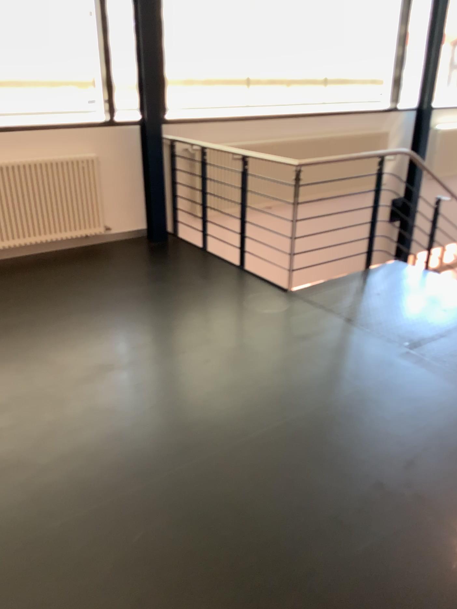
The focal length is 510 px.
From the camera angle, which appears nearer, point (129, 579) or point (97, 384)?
point (129, 579)

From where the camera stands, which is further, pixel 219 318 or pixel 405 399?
pixel 219 318

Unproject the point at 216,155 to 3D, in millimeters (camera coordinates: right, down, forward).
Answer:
(-101, -1325, 4523)

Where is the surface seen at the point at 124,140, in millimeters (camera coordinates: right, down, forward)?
(-1008, -1586, 4926)

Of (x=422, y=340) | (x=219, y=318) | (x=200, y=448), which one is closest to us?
(x=200, y=448)

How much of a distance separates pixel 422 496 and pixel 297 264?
2311 millimetres

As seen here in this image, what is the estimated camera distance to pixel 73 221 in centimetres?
480

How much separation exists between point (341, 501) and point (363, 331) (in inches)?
62.0

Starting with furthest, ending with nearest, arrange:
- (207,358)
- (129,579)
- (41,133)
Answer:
(41,133), (207,358), (129,579)

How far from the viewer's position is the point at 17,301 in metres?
3.81

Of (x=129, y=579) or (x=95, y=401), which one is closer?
(x=129, y=579)

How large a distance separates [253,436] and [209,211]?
2822mm

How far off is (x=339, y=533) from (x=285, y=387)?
98 centimetres

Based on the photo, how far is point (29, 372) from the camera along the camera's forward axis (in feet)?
9.48

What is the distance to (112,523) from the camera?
1.91 metres

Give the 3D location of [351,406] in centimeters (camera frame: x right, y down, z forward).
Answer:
(63, 52, 261)

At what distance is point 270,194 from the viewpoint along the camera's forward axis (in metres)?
4.15

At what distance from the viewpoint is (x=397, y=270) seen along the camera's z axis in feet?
14.6

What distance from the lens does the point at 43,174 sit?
178 inches

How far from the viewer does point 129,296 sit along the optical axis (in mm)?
3870

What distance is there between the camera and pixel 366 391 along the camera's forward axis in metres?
2.74

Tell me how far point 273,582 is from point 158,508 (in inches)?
20.5

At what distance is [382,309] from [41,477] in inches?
101
